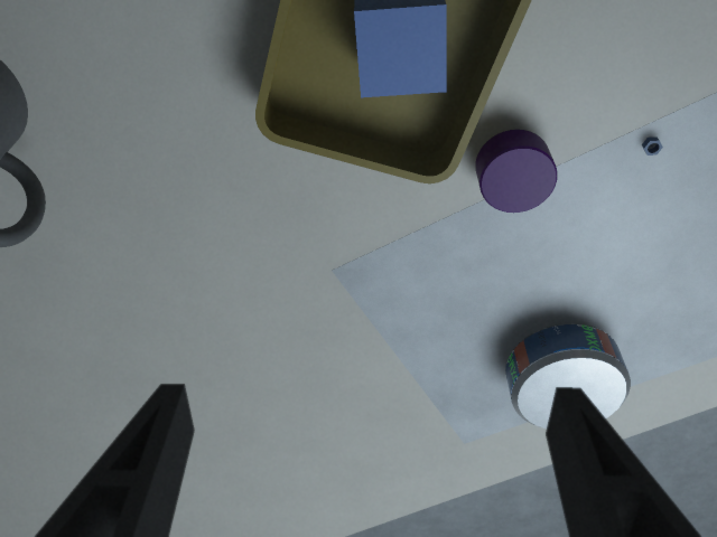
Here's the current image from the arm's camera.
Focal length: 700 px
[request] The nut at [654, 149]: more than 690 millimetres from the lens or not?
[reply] no
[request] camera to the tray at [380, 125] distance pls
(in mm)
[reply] about 410 millimetres
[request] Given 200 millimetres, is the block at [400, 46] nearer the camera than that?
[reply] no
